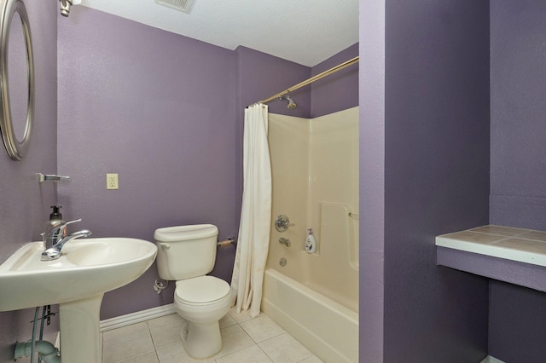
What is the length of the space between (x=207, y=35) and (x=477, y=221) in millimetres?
2308

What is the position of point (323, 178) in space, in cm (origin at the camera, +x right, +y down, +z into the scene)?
(49, -3, 239)

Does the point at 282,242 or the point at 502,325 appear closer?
the point at 502,325

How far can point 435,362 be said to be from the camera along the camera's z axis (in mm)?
1121

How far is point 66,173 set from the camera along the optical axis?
1.70m

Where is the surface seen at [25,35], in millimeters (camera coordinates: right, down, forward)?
(-1066, -629, 1076)

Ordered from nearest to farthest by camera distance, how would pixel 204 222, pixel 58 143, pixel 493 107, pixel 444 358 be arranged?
1. pixel 444 358
2. pixel 493 107
3. pixel 58 143
4. pixel 204 222

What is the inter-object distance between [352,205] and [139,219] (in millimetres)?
1718

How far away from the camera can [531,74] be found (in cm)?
127

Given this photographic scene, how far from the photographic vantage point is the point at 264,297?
2.10 m

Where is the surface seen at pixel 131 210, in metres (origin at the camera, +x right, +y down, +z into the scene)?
(-1.08, 0.22, 1.91)

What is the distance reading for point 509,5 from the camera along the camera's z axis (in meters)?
1.35

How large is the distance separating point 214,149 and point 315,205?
1.10 meters

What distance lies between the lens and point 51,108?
1553mm

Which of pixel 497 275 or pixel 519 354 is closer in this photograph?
pixel 497 275

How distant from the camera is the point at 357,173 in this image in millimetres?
2078

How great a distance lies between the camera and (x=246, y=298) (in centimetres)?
212

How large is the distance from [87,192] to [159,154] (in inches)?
21.8

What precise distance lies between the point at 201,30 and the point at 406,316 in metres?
2.32

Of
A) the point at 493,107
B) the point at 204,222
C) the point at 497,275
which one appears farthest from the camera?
the point at 204,222

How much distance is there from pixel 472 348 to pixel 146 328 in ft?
6.79

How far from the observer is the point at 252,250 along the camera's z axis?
2.12m

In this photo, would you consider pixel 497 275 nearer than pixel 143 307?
Yes
